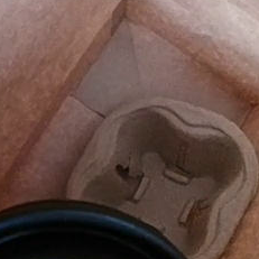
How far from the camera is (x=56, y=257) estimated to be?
0.08 meters

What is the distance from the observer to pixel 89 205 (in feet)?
0.30

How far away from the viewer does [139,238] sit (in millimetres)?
91

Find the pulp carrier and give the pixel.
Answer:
[168, 168]

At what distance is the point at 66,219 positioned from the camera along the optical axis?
8.9cm

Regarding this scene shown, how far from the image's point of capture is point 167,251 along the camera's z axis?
0.304ft
